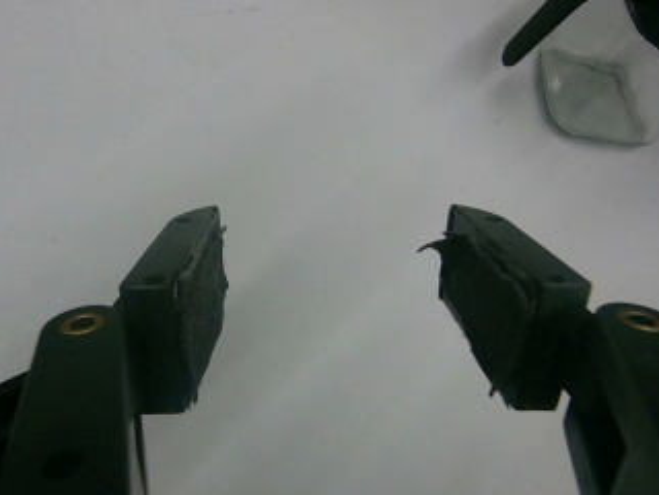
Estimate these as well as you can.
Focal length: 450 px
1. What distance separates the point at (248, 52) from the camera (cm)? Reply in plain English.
Estimated at 24.3 centimetres.
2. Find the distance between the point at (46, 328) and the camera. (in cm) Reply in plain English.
I'd estimate 7.0 centimetres.
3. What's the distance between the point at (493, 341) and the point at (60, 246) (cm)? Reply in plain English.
Looks like 17.5 centimetres.
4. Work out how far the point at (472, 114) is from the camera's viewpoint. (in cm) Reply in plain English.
Somewhere near 26.4 centimetres.
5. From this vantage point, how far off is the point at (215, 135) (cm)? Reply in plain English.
Depth: 22.0 centimetres.
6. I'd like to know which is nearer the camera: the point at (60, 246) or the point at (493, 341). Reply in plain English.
The point at (493, 341) is the nearer one.
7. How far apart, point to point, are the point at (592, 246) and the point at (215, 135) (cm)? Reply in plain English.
roughly 20.8 centimetres
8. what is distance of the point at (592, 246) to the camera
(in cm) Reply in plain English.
It's roughly 24.8 centimetres from the lens.
